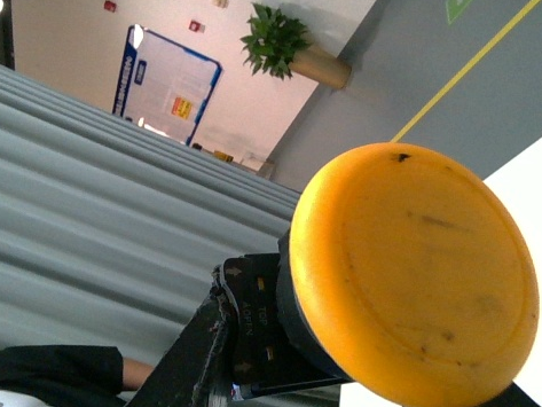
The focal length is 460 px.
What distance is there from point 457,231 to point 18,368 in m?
1.107

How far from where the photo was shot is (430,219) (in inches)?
2.59

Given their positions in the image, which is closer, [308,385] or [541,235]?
[308,385]

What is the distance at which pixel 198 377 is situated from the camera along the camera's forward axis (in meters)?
0.070

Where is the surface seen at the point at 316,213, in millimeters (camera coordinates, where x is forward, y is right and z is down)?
(63, 6, 1)

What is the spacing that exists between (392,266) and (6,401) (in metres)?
1.054

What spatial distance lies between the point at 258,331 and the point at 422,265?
0.127 feet

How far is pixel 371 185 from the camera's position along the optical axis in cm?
6.5

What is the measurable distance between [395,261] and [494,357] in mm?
18

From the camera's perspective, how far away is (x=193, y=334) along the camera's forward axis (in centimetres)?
8.0

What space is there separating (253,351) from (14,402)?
1011 millimetres

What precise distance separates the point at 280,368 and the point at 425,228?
0.135 feet

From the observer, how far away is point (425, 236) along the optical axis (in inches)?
2.55

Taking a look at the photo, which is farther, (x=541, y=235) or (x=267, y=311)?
(x=541, y=235)

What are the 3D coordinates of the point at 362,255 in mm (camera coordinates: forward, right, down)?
(61, 12, 7)

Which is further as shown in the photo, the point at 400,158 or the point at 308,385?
the point at 308,385

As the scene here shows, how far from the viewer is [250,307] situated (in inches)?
3.58

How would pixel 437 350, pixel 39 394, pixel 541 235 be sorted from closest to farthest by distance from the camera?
1. pixel 437 350
2. pixel 541 235
3. pixel 39 394

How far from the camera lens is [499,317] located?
64 millimetres

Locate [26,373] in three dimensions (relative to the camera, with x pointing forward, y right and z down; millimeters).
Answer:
(951, -513, 357)

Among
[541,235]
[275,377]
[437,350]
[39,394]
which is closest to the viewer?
[437,350]

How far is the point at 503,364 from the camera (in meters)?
0.062

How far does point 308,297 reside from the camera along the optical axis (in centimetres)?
6.1
